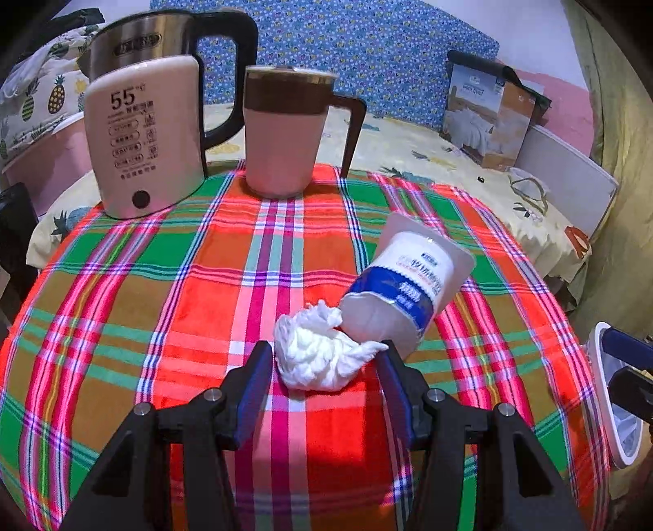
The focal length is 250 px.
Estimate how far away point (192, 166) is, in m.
0.231
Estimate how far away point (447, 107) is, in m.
1.056
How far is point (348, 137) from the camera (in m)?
0.223
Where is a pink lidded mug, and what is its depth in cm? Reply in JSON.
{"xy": [285, 130], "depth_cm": 19.6}
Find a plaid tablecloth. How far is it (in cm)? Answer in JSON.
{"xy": [183, 310], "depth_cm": 14.2}
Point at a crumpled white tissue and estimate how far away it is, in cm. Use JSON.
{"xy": [318, 360], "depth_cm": 10.3}
